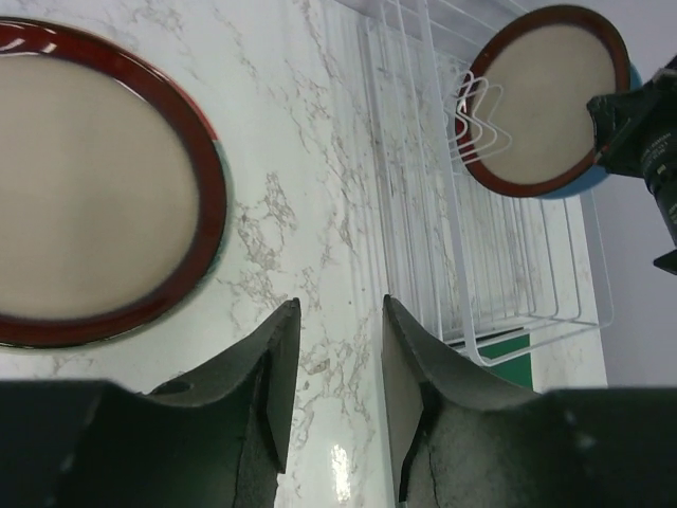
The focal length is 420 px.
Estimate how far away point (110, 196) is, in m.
0.288
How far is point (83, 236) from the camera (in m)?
0.276
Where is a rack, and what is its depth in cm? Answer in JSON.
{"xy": [482, 264], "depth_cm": 57.0}
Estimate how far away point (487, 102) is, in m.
0.519
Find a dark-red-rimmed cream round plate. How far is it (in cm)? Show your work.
Position in the image: (113, 184)
Edges: (113, 44), (113, 336)
Size in the image = 336 − 44 = 292 px
Actual size ≈ 20.0 cm
Depth = focal length × actual size ÷ size in the image = 420 × 20.0 ÷ 292 = 28.8 cm
